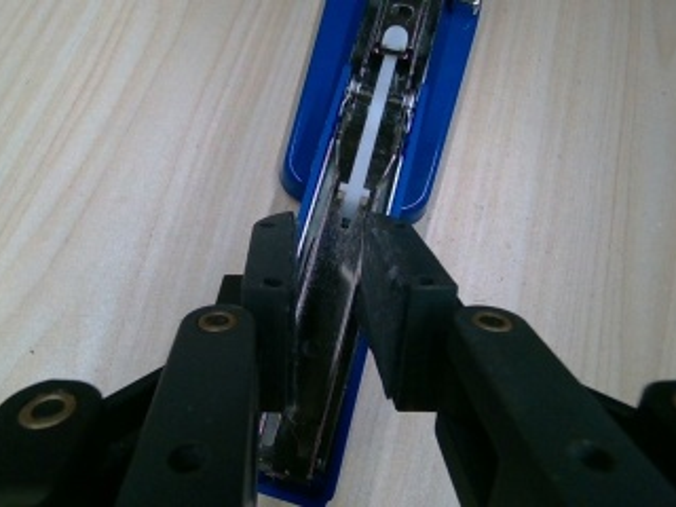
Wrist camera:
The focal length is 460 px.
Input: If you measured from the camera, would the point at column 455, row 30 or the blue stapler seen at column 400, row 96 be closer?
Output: the blue stapler seen at column 400, row 96
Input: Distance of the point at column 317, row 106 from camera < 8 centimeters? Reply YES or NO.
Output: NO
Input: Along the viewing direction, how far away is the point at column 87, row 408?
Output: approximately 5.7 centimeters
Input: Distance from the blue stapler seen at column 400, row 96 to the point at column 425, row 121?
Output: approximately 2.3 centimeters
